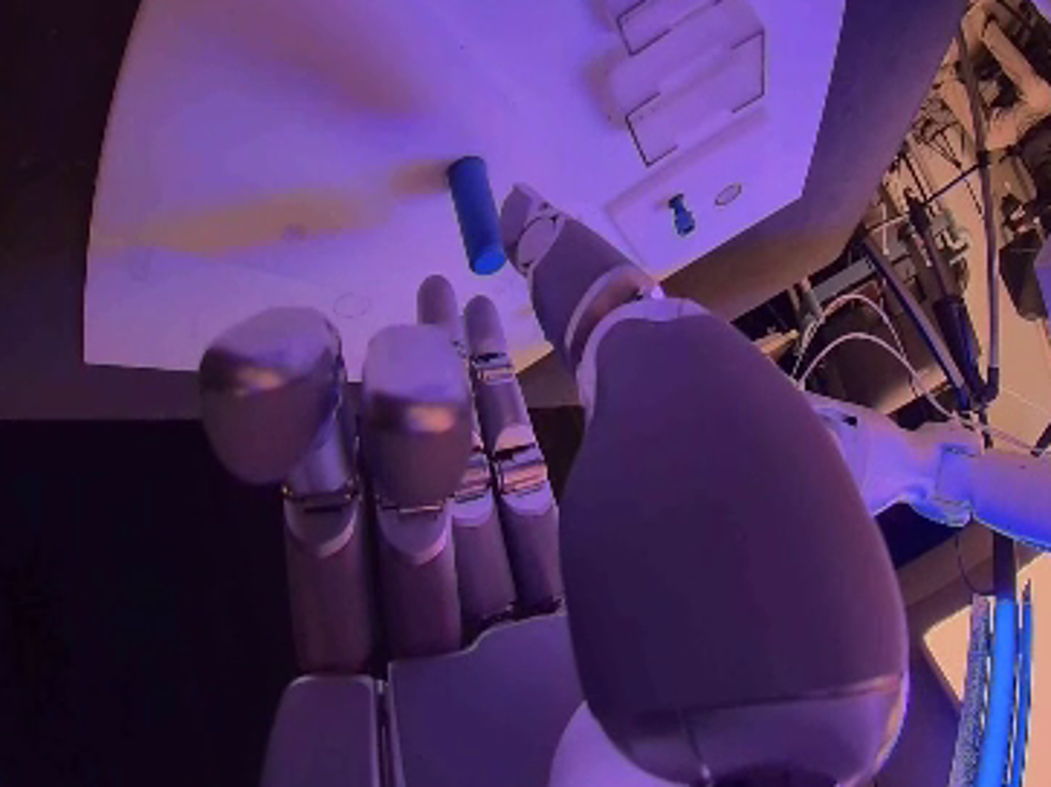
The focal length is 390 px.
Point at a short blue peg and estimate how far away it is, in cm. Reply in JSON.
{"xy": [479, 212], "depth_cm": 13.4}
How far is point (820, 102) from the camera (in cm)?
20.6
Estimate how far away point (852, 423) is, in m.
0.369
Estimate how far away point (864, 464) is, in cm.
36.6
